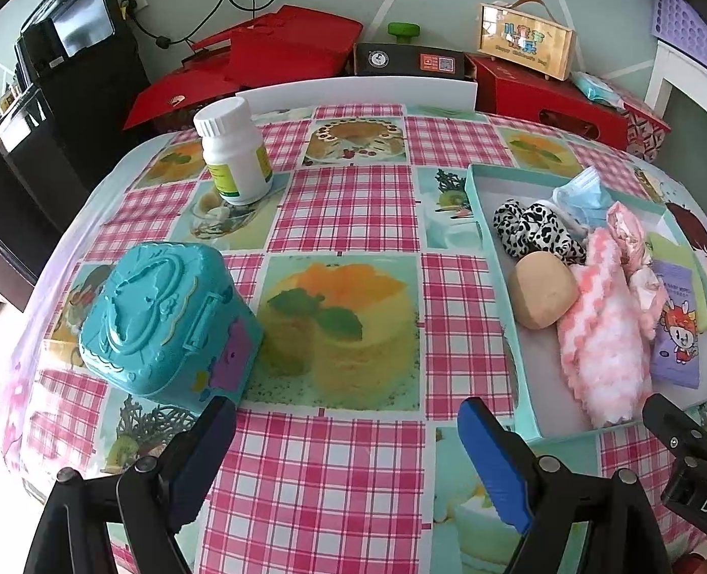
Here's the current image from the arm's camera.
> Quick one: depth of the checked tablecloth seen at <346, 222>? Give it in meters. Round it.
Approximately 0.26 meters.
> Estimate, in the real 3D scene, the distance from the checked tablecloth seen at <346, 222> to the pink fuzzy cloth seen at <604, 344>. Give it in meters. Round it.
Approximately 0.21 meters.
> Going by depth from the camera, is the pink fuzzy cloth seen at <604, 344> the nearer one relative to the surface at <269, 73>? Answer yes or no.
Yes.
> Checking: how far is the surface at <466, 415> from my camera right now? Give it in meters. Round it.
Approximately 0.10 meters.
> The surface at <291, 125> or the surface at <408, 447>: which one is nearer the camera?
The surface at <408, 447>.
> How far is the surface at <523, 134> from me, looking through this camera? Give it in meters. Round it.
Approximately 0.35 meters.
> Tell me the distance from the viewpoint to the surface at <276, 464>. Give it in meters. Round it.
Approximately 0.15 meters.
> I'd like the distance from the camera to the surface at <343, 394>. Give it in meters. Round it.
Approximately 0.18 meters.
